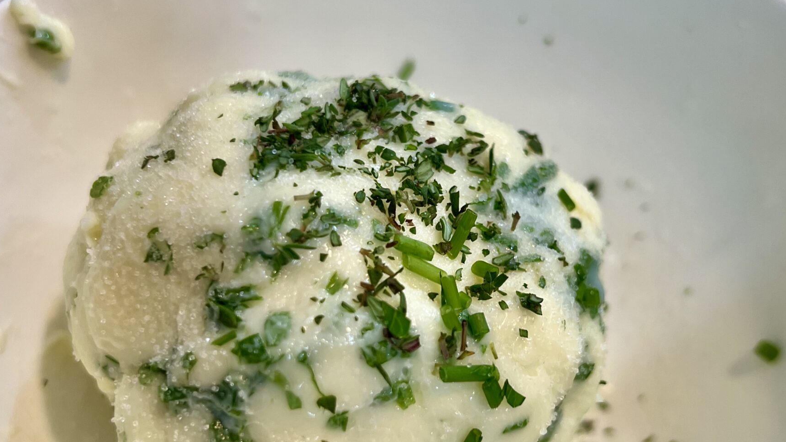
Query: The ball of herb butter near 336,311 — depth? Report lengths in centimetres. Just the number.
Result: 18.3
